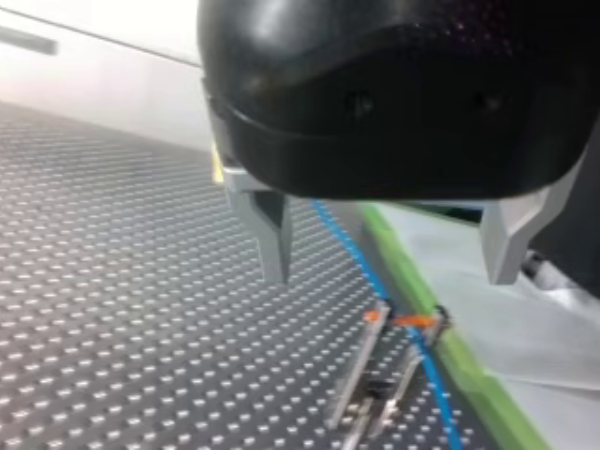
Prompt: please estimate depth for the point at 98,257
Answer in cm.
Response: 49.7cm

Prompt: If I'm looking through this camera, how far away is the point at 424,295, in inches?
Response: 24.8in

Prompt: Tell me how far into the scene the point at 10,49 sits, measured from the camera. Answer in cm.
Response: 112.2cm

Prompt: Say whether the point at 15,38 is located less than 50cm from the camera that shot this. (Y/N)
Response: N

